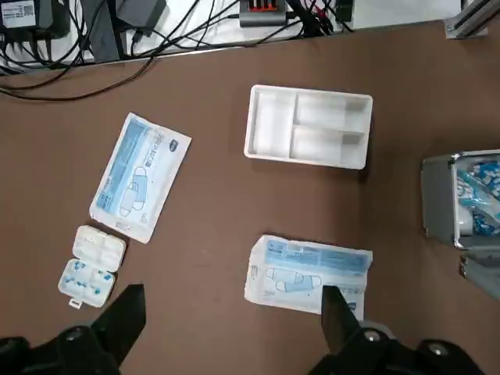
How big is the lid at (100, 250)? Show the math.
True span ≈ 11.2 cm
Edges: (75, 239), (121, 259)
Span in pixels = √((121 - 75)² + (259 - 239)²) = 50 px
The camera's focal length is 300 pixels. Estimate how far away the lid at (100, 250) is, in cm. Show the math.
Depth = focal length × true span / span in pixels = 300 × 11.2 / 50 = 67.2 cm
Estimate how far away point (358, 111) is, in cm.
60.5
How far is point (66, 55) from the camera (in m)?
0.661
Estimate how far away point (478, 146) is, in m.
0.592
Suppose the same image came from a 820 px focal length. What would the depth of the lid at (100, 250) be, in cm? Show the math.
Depth = focal length × true span / span in pixels = 820 × 11.2 / 50 = 183.7 cm
